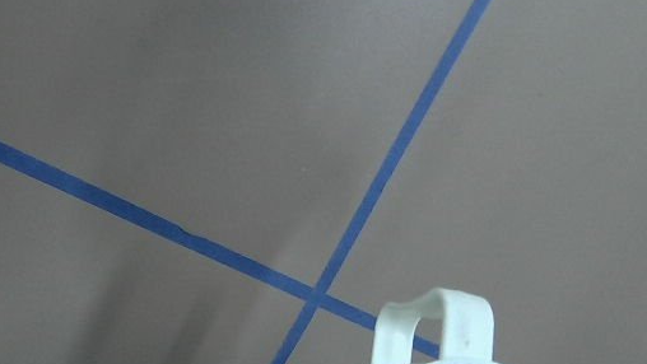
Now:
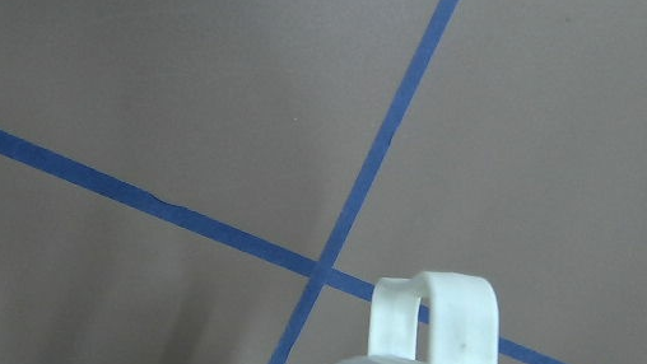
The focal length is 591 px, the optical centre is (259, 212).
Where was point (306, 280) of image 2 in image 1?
[303, 303]
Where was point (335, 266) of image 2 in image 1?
[328, 292]
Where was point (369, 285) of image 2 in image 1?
[357, 310]
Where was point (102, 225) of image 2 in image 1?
[136, 250]
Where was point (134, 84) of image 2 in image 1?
[171, 136]
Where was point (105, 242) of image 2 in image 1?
[137, 264]
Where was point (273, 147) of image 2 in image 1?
[282, 191]
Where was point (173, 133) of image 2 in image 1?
[200, 176]
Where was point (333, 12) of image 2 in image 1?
[340, 82]
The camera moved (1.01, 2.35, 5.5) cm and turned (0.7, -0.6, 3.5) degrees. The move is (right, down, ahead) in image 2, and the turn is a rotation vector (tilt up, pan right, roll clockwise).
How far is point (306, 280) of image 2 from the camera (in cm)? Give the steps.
In image 1: (303, 303)
Lens distortion: small
With the camera's turn undone = (303, 303) rotated by (-0.7, 0.6, -3.5) degrees = (315, 307)
Disparity in y = 307 − 280 = 27 px
Pixels from centre = 307 − 212 = 95 px
Depth = (focal length × move down − pixels from centre × move ahead) / disparity = (591 × 2.35 − 95 × 5.5) / 27 = (1388.85 − 522.5) / 27 = 866.35 / 27 = 32.1 cm
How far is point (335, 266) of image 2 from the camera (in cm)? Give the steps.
In image 1: (328, 292)
Lens distortion: small
With the camera's turn undone = (328, 292) rotated by (-0.7, 0.6, -3.5) degrees = (339, 295)
Disparity in y = 295 − 266 = 29 px
Pixels from centre = 295 − 212 = 83 px
Depth = (focal length × move down − pixels from centre × move ahead) / disparity = (591 × 2.35 − 83 × 5.5) / 29 = (1388.85 − 456.5) / 29 = 932.35 / 29 = 32.1 cm
